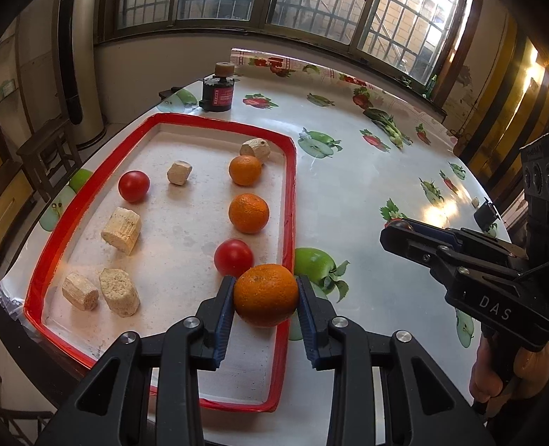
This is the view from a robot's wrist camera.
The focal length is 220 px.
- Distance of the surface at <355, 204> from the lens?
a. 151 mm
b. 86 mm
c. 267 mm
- c. 267 mm
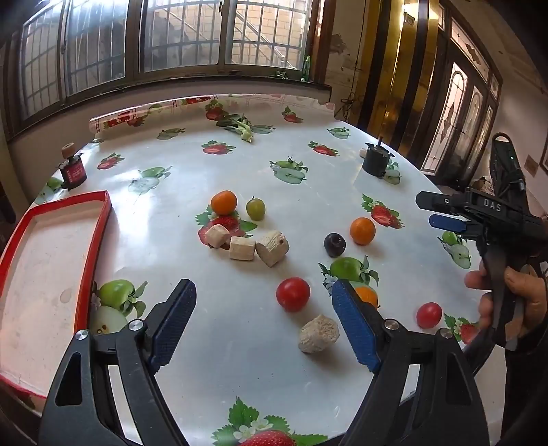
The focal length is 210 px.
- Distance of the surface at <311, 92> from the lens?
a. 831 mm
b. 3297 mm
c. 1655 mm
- c. 1655 mm
